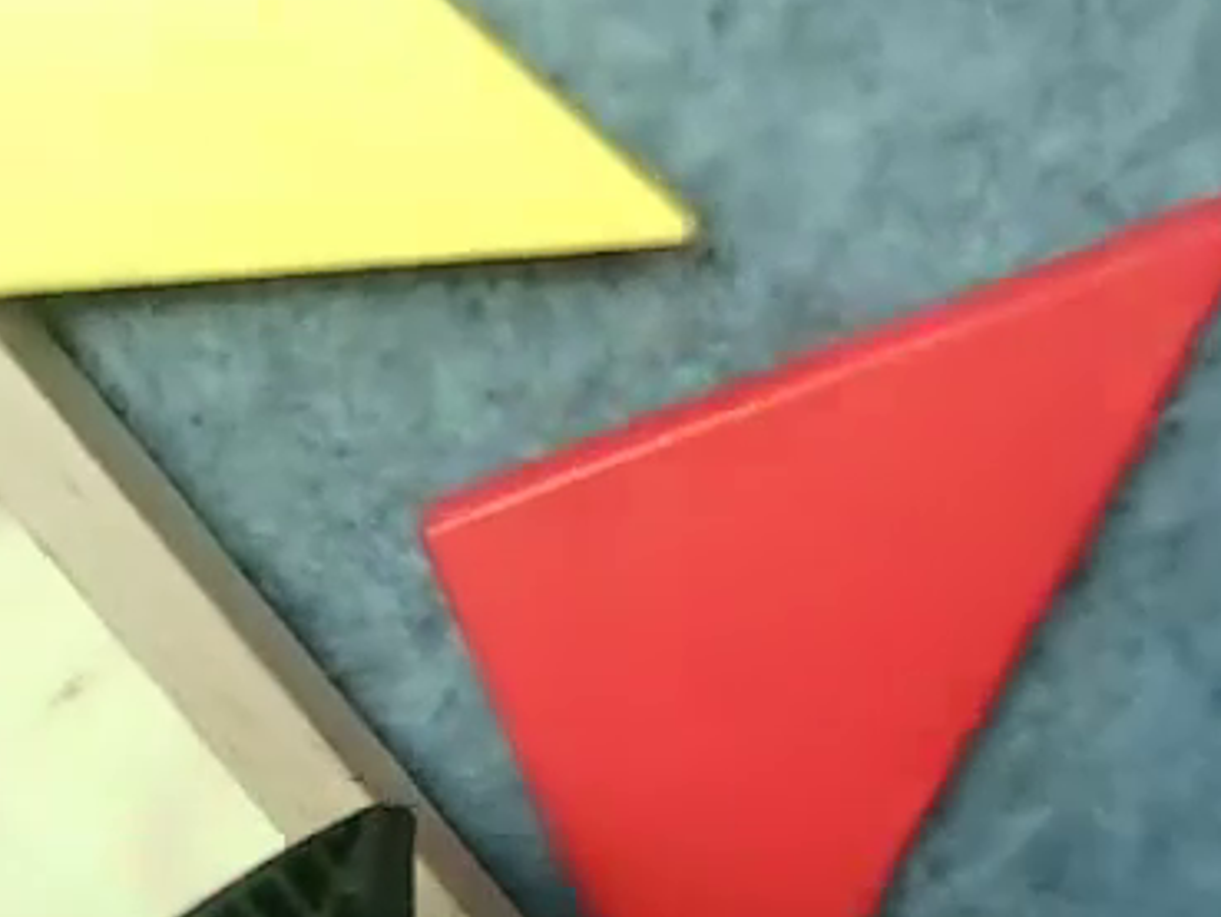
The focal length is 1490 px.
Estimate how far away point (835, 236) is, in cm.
12.2
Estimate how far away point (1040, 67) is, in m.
0.116
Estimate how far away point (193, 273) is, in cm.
12.1
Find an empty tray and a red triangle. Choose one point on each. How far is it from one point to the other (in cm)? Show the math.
Empty tray: pixel (173, 571), depth ~ 12.9 cm
Red triangle: pixel (832, 637), depth ~ 12.2 cm
Difference in the image plane ~ 5.6 cm
Depth difference = 12.9 - 12.2 = 0.7 cm
Distance = sqrt(difference in the image plane**2 + depth difference**2) = sqrt(5.6**2 + 0.7**2) = 5.6 cm
